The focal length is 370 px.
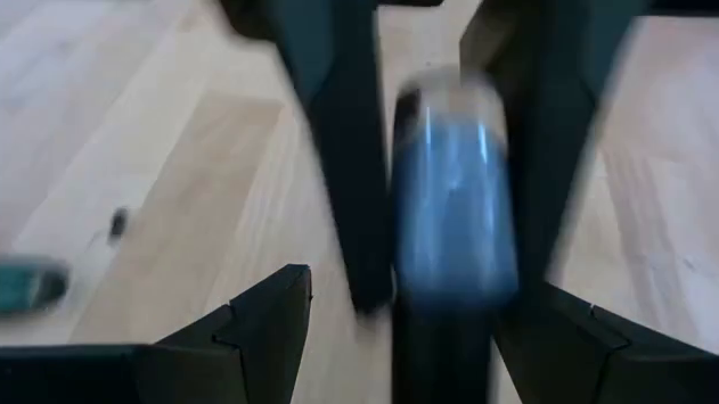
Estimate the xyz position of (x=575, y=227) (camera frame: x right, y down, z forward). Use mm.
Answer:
(108, 13, 182)

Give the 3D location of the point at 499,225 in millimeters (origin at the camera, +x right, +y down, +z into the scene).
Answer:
(19, 3, 50)

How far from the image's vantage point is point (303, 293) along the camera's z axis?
0.302ft

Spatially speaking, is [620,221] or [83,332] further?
[620,221]

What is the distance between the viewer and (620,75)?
0.246 m

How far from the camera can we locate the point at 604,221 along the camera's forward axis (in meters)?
0.185

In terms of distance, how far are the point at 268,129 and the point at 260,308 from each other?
151 millimetres

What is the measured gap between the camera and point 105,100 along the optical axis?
212 mm

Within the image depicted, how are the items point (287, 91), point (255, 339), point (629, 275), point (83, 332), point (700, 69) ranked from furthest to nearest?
point (700, 69), point (287, 91), point (629, 275), point (83, 332), point (255, 339)

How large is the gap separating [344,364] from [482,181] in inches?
4.61

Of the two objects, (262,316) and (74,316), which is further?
(74,316)

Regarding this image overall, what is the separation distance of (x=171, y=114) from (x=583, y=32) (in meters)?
0.210

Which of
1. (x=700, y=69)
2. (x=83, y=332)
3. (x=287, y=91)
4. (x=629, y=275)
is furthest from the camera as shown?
(x=700, y=69)

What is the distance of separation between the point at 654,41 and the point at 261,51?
0.930 feet

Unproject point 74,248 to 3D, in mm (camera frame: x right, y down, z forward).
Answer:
(-128, 21, 164)

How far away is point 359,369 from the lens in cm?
14.4

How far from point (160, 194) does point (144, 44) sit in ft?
0.399

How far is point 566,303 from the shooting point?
75 millimetres

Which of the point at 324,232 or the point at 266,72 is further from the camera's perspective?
the point at 266,72

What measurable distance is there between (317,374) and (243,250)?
0.208ft

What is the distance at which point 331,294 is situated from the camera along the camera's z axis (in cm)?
15.9

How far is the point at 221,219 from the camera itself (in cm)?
17.5

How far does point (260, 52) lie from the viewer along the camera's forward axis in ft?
0.787
